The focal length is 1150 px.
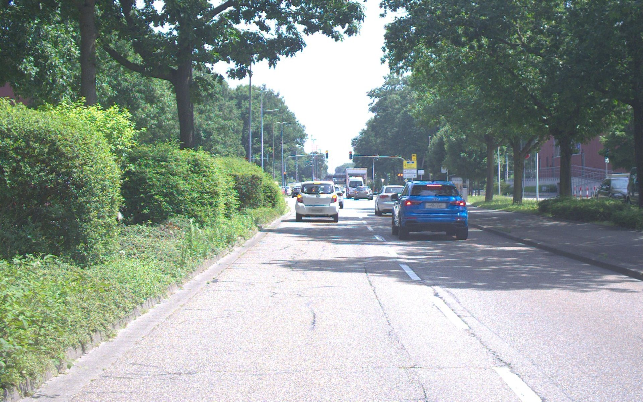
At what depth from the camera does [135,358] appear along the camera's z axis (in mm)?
9949

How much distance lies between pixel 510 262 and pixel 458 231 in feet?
23.4

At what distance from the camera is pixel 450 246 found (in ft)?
90.4

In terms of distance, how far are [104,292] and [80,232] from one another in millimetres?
1583

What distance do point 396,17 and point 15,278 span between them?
83.7 ft

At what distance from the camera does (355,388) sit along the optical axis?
340 inches

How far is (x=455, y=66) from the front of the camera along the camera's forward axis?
135ft

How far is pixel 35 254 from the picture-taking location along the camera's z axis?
13.2m

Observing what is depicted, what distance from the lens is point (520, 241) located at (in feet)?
100

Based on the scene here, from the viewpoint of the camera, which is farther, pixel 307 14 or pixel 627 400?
pixel 307 14

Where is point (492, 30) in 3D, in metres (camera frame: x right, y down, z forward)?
(5.07, -4.82, 33.56)

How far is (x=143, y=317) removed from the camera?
1235 cm

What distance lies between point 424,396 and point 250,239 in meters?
18.8

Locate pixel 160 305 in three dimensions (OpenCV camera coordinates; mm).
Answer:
(-1876, 1266, 13527)

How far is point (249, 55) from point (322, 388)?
28261 mm

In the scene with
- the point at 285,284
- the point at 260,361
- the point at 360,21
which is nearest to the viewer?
the point at 260,361

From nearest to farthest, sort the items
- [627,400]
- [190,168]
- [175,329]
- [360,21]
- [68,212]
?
[627,400], [175,329], [68,212], [190,168], [360,21]

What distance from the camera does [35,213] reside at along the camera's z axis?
12.8m

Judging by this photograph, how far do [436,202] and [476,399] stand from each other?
70.5ft

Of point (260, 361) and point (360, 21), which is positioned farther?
point (360, 21)

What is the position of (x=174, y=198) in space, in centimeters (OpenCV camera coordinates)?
(-333, 3, 2650)

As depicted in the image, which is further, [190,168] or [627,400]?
[190,168]

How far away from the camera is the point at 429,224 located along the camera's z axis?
29.6 metres
